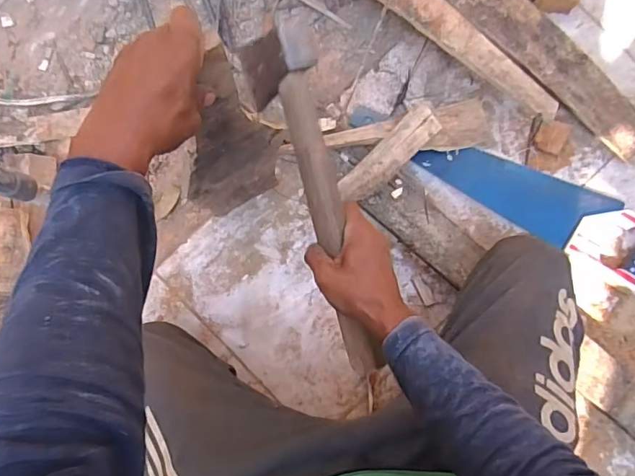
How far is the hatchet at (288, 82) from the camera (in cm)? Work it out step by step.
Endpoints: (283, 20), (360, 374)
Physical span ≈ 35.6 cm
Apparent span = √((360 − 283)² + (374 − 20)²) = 362 px
Focal length ≈ 480 px
Depth = focal length × physical span / apparent span = 480 × 35.6 / 362 = 47.2 cm
